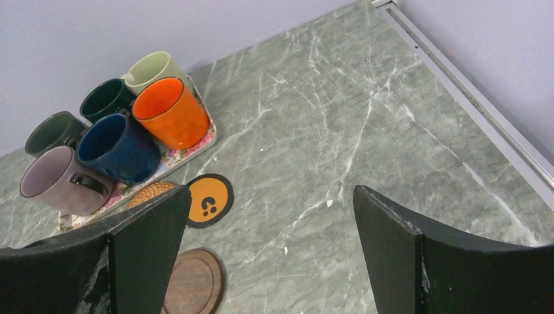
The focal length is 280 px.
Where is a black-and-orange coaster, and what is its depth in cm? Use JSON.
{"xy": [210, 186], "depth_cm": 40.9}
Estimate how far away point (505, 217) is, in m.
0.272
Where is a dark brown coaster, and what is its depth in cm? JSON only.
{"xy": [196, 281], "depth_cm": 33.2}
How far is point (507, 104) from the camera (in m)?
0.342
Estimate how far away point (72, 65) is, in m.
0.543
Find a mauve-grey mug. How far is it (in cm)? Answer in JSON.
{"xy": [62, 184], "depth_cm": 39.7}
